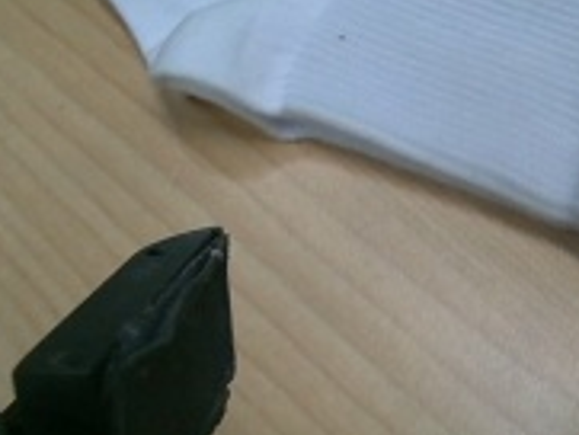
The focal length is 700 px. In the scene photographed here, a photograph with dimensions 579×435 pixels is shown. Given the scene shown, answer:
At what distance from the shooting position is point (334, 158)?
18.9 centimetres

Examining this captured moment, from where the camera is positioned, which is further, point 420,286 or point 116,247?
point 116,247

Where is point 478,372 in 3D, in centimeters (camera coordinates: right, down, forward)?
(4.3, 3.6, 15.5)

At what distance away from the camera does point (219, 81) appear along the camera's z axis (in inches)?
7.22

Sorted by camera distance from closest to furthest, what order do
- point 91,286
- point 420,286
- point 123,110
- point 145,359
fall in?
point 145,359
point 420,286
point 91,286
point 123,110

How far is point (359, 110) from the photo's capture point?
0.594 ft

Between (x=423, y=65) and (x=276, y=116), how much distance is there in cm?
4.1

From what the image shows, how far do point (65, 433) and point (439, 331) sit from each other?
108mm

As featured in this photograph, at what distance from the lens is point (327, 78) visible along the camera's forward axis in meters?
0.187

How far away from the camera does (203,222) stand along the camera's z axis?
0.620ft

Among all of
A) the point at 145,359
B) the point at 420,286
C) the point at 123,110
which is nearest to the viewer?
the point at 145,359

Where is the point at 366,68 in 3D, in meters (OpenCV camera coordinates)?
(0.021, -0.040, 0.187)

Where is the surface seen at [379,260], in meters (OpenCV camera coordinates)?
(0.023, 0.011, 0.173)

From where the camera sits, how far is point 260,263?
0.590ft

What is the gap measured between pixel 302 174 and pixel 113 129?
57 millimetres

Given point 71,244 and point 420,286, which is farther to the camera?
point 71,244

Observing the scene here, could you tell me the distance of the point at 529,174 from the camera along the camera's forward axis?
164 mm

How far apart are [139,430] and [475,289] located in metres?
0.109

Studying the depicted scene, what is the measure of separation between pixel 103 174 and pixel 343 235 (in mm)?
70

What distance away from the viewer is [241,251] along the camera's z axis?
0.599 feet

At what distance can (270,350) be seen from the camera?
16.9 cm
